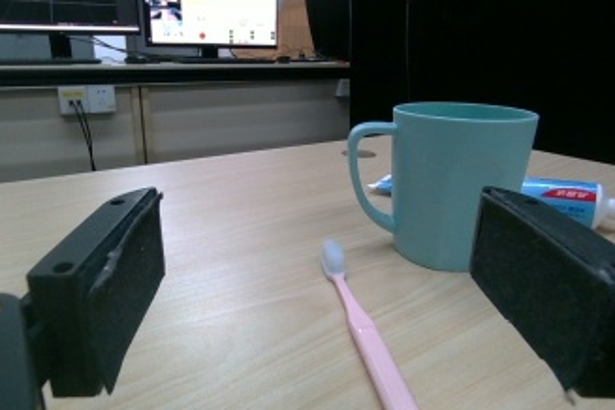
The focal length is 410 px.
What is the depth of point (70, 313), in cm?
6.2
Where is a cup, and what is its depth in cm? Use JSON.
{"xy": [463, 141], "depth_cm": 23.1}
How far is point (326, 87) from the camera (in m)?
1.843
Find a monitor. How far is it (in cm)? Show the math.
Pixel: (211, 0)
Endpoints: (145, 7), (277, 7)
Size in the image = 277 - 145 = 132 px
Actual size ≈ 56.9 cm
Distance = focal length * actual size / size in the image = 410 * 56.9 / 132 = 176.7 cm
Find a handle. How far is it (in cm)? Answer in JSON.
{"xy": [369, 128], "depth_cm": 26.6}
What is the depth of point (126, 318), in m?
0.078
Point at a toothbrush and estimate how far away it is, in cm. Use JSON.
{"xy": [399, 392], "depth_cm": 17.0}
